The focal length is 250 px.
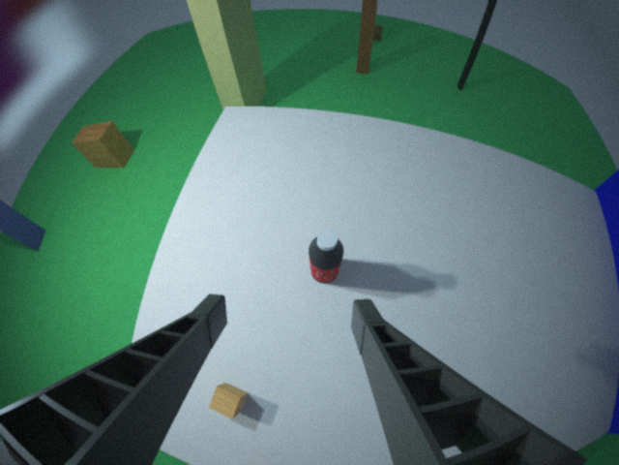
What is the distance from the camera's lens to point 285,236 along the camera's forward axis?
568 mm

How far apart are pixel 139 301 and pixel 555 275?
2.005 metres

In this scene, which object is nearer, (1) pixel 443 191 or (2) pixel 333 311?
(2) pixel 333 311

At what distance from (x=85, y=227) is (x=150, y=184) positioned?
0.749m

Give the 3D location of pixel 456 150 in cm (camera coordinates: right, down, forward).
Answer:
(45.3, -25.2, 66.4)

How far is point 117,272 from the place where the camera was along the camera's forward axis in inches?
54.75

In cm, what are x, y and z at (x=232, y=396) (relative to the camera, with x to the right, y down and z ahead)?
(-14.3, 30.5, 38.7)

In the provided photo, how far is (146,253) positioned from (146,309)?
1.167m

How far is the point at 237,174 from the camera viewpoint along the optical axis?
645 mm

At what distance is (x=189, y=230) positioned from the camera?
58.5 cm

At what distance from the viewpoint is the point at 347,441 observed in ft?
1.262

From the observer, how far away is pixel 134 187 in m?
1.672

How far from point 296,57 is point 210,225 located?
2540 mm

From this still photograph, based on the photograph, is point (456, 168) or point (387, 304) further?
point (456, 168)

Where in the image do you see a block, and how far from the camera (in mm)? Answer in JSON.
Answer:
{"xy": [227, 400], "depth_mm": 384}

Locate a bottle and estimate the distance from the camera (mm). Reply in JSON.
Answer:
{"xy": [325, 256], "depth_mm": 391}

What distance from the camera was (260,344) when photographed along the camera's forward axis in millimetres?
475

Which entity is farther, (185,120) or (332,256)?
(185,120)

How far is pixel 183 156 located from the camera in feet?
5.775
